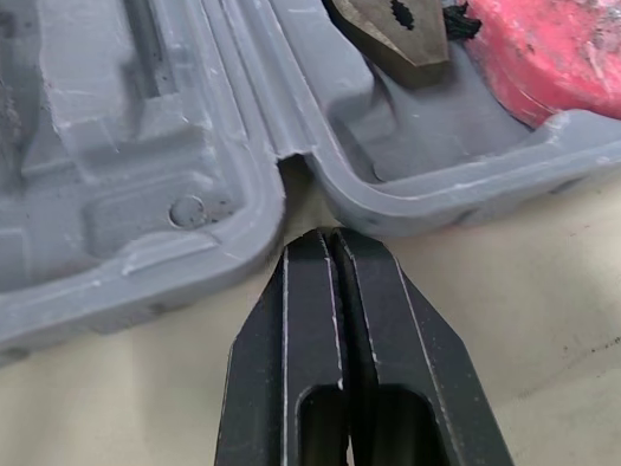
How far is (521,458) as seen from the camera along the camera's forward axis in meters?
0.089

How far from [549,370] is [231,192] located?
73mm

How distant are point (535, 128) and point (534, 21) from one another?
0.89 inches

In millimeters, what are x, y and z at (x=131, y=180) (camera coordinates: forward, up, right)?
(95, 11, -38)

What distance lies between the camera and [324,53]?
0.098 metres

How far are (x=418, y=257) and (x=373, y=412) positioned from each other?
0.046 meters

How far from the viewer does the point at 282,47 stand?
0.094m

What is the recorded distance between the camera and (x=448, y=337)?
0.066 meters

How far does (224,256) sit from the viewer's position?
0.074m

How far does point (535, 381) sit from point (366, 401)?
5.1 centimetres

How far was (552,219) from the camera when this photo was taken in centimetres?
10.7

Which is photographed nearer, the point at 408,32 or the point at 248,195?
the point at 248,195

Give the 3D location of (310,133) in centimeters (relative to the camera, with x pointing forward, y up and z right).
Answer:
(8.5, 1.8, 0.0)

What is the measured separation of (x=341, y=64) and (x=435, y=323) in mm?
58

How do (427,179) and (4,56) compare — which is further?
(4,56)

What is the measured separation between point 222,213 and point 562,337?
2.92 inches

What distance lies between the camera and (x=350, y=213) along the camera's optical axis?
3.27 inches

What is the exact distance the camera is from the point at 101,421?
0.282 feet

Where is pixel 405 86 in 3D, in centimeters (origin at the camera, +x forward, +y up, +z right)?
(10.9, 3.4, 2.2)

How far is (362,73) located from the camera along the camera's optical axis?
97 millimetres
